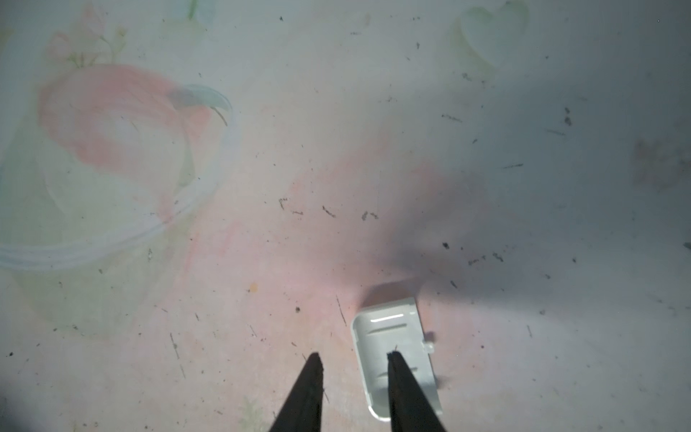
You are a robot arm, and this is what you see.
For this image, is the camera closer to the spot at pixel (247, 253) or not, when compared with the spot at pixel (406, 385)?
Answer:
no
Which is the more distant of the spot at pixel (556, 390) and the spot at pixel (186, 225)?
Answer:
spot at pixel (186, 225)
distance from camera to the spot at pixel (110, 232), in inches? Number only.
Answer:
7.2
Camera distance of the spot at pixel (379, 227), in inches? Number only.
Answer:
5.6
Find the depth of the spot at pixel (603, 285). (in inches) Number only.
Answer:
4.7
